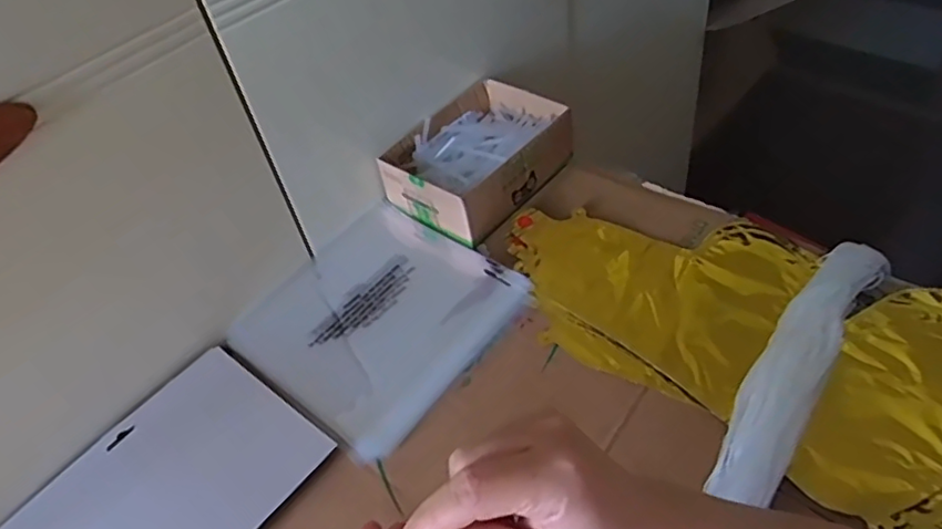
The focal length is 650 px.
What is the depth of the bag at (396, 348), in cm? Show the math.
Endpoints: (455, 241), (298, 409)
Real span ≈ 21.7 cm
Span in pixels = √((455 − 298)² + (409 − 241)²) = 230 px
Depth = focal length × real span ÷ span in pixels = 650 × 21.7 ÷ 230 = 61.3 cm
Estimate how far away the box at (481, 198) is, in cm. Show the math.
Endpoints: (413, 218), (547, 98)
Real span ≈ 19.8 cm
Span in pixels = √((547 − 413)² + (218 − 98)²) = 180 px
Depth = focal length × real span ÷ span in pixels = 650 × 19.8 ÷ 180 = 71.5 cm
